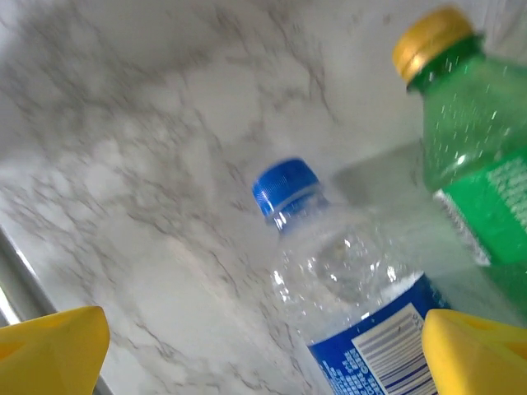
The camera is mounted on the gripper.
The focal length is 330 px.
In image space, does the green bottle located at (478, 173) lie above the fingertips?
Yes.
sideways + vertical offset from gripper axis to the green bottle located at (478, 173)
Right 0.069m, then up 0.036m.
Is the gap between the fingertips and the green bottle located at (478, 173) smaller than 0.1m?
Yes.
